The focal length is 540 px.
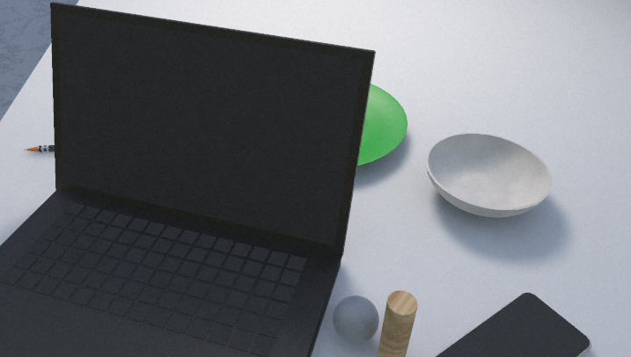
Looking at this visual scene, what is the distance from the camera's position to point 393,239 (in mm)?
565

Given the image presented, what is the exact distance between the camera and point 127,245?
531 millimetres

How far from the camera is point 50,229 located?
1.784 feet

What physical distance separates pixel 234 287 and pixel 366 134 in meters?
0.296

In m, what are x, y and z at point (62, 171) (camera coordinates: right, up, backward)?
(-0.276, 0.007, -0.582)

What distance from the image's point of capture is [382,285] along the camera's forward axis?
51.8 cm

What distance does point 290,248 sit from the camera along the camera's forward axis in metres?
0.535

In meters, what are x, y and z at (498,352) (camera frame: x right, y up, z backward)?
(0.154, -0.146, -0.458)

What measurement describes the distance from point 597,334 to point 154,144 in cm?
45.4

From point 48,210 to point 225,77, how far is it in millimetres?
244

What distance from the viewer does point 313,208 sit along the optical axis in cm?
52.1

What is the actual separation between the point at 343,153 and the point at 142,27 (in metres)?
0.227

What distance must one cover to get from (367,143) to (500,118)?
0.674ft

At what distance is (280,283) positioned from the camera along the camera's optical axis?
50.1 centimetres

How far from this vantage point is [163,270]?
0.509 metres

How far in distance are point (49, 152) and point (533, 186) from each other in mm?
578

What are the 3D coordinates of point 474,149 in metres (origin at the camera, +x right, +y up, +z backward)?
(0.194, 0.035, -0.654)

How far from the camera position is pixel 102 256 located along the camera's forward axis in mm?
520
